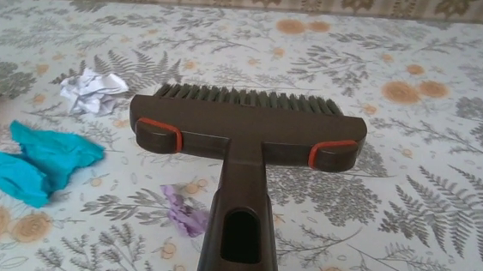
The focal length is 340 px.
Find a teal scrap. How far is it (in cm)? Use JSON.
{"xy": [33, 161], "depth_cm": 30.4}
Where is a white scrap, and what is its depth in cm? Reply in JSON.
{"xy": [93, 92], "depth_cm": 34.5}
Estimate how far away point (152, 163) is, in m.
0.32
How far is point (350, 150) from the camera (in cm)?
18.3
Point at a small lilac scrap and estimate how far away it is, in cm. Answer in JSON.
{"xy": [185, 211], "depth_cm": 27.7}
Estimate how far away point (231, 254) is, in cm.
10.2
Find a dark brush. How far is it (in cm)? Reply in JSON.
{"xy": [248, 124], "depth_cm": 19.5}
